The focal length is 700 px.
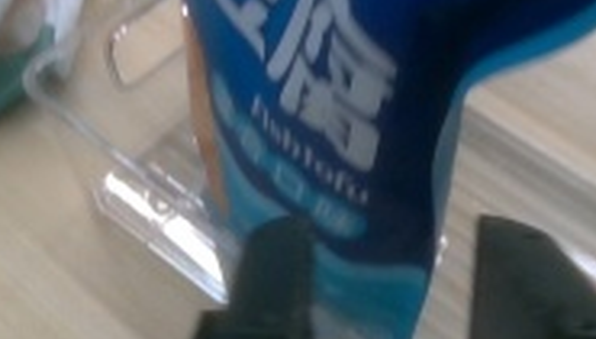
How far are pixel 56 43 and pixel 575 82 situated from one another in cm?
24.1

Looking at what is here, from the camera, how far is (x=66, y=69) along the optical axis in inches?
12.84

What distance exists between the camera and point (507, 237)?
0.095 meters

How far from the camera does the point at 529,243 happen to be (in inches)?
3.66

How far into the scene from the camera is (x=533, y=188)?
0.302 metres

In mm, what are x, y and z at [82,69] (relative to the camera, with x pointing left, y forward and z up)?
(100, 335, 46)

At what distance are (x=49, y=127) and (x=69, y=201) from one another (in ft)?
0.133

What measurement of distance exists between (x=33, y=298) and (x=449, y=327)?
0.162 metres

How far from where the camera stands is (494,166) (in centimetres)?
30.8

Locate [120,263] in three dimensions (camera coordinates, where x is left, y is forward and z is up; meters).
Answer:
(0.070, 0.281, -0.038)

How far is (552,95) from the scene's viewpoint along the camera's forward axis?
1.083ft

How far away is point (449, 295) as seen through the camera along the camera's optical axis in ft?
0.903

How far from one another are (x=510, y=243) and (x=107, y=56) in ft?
0.892

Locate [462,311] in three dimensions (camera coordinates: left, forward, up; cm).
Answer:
(-6.5, 27.1, -5.6)

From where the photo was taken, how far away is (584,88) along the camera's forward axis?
1.092 feet

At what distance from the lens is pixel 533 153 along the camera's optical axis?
312 millimetres
